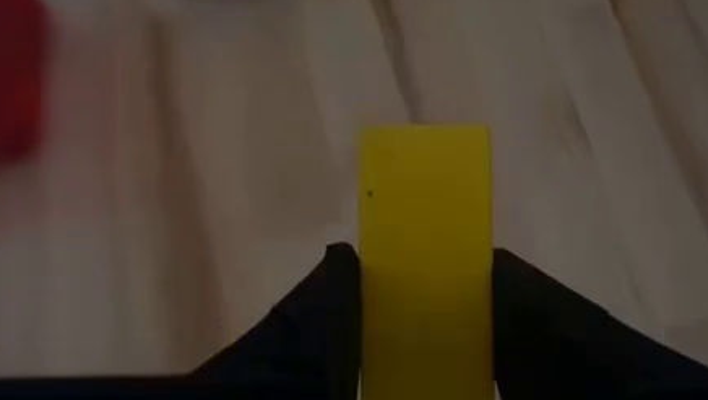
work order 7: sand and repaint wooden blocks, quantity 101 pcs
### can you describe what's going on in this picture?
a dark gripper has a plain yellow block between its two fingers, above a surface with a wood grain look. there's a blurry red thing at the left edge, near the top. the whole shot is pretty dim.

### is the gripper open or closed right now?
it's partly open, with its fingers closed onto something between them.

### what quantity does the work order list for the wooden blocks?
101 pcs

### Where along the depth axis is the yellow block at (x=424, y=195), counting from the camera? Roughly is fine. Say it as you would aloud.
four inches

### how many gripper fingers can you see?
two

